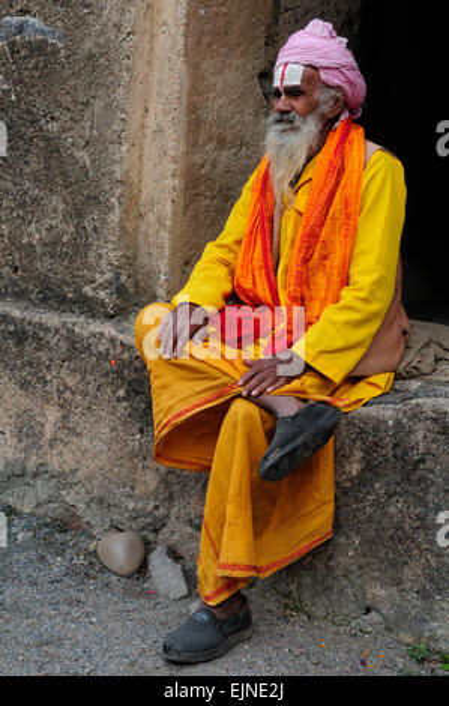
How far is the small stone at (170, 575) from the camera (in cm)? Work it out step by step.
Edges: (158, 545), (175, 600)
Actual span: about 21.0 cm
Apparent span = sqrt((175 - 158)^2 + (600 - 545)^2) = 58 px
Focal length: about 890 px
Distance from the camera = focal length * actual span / apparent span = 890 * 21.0 / 58 = 322.2 cm
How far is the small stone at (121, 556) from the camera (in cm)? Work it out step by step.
Edges: (96, 553), (146, 553)
Actual span: about 18.6 cm
Apparent span = 146 - 96 = 50 px
Distance from the camera = focal length * actual span / apparent span = 890 * 18.6 / 50 = 331.1 cm
